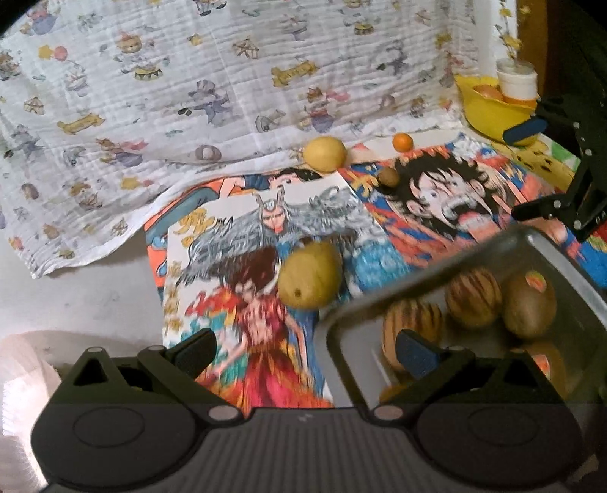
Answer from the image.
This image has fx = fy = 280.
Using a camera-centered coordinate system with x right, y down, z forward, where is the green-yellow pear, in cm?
(0.3, 1.0, 22.6)
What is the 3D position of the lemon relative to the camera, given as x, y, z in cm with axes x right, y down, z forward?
(2.8, -15.4, 37.9)
